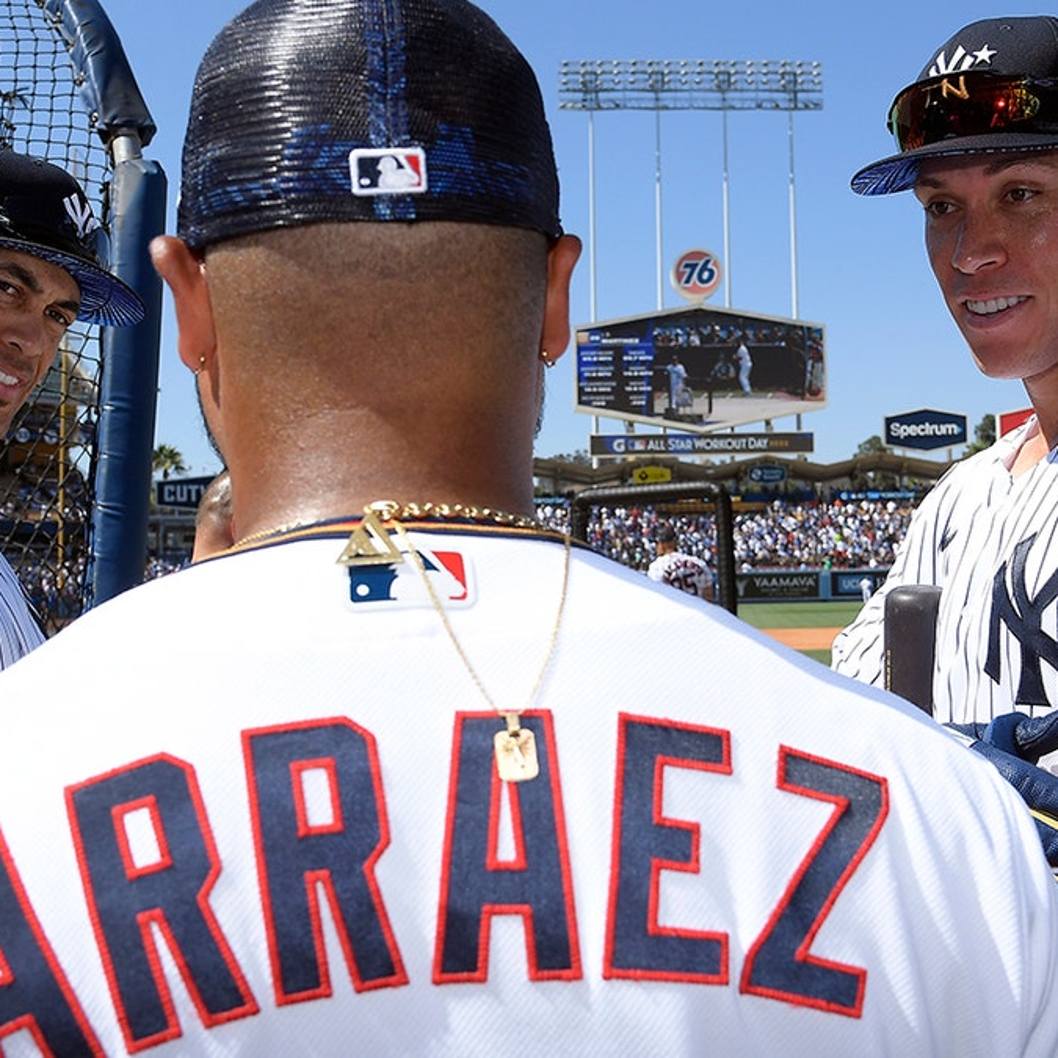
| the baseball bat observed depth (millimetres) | 1407 |
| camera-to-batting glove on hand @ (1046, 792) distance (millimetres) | 1121 |
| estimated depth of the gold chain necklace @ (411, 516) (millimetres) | 796 |
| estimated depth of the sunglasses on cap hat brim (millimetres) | 1392 |
